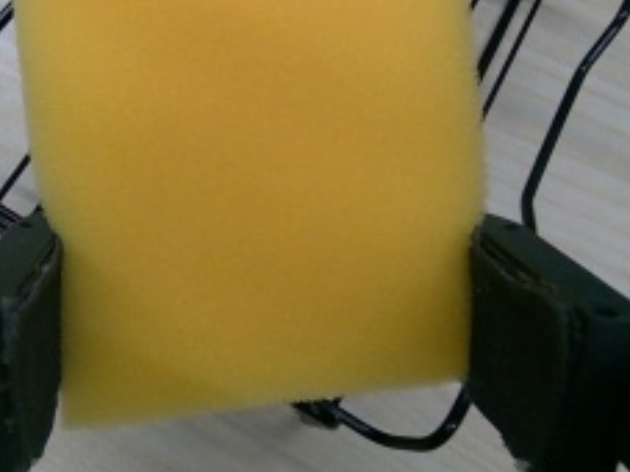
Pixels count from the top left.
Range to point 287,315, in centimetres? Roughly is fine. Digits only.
9
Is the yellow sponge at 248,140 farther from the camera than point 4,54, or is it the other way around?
point 4,54
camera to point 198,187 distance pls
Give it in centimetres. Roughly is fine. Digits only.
9
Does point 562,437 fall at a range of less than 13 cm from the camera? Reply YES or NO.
YES
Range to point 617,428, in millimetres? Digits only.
77
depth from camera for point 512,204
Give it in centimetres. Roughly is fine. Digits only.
22
